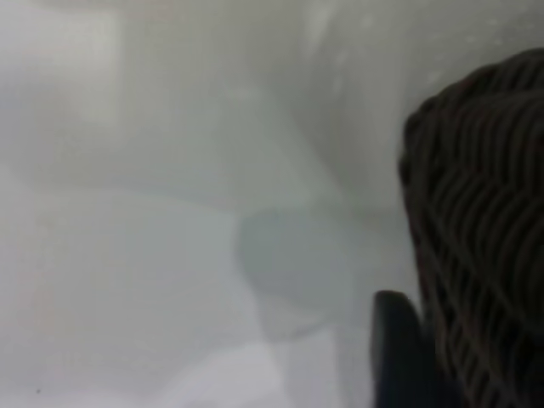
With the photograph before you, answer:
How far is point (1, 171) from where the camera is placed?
0.437ft

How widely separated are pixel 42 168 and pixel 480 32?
0.134 metres

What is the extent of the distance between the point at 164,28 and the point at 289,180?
0.180ft

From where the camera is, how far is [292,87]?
0.149 metres

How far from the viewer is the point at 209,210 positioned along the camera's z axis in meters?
0.152

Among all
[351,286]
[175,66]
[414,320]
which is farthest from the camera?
[351,286]

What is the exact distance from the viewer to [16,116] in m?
0.131

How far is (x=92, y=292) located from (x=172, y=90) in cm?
6.2

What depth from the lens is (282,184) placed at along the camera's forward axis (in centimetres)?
15.7

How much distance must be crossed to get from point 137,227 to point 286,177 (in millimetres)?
46

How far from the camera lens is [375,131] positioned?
0.531 ft

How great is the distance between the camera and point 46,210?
0.456 feet

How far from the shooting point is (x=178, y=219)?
0.493ft

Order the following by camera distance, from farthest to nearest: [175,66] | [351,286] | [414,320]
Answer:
[351,286] > [175,66] > [414,320]

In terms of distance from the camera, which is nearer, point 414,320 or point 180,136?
point 414,320

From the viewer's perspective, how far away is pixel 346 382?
186mm

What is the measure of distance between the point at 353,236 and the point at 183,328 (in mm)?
61

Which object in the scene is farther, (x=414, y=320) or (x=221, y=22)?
(x=221, y=22)

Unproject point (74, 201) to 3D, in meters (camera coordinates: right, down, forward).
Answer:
(-0.054, -0.002, 0.140)

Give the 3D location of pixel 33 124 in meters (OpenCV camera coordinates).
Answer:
(-0.061, -0.022, 0.132)

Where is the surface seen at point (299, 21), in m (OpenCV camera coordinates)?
(0.006, -0.052, 0.144)

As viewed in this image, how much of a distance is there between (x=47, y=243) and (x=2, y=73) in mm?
45

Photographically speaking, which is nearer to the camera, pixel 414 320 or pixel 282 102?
pixel 414 320
